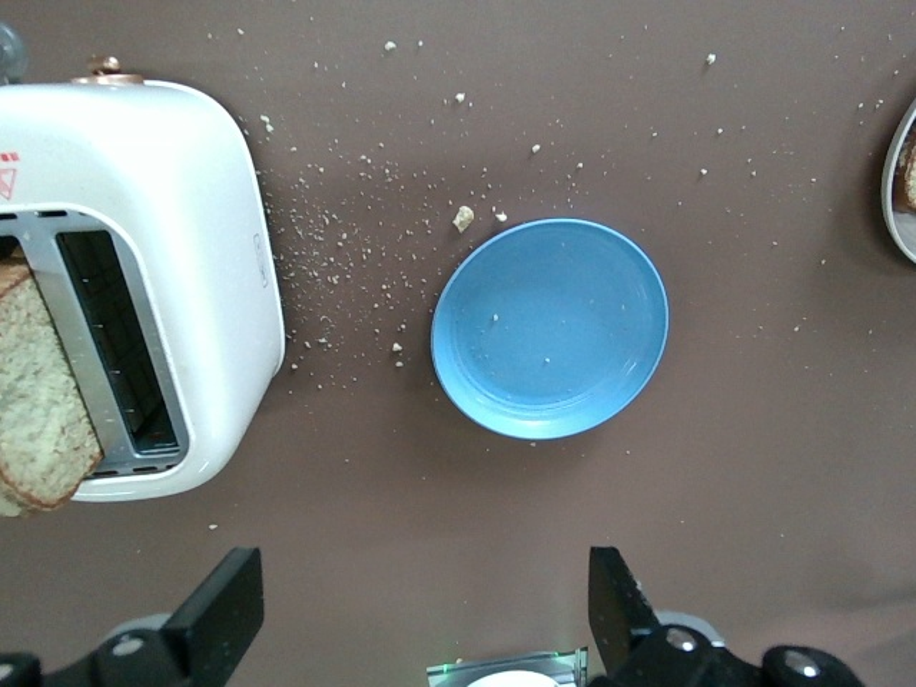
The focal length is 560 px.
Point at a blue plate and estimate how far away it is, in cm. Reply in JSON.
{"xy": [551, 318], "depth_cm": 46.9}
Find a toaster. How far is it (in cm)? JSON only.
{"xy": [132, 211], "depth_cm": 25.3}
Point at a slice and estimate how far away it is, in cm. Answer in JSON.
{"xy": [49, 444], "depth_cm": 26.8}
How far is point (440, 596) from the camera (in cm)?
60.5
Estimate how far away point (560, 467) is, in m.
0.545
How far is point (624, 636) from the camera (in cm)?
11.5
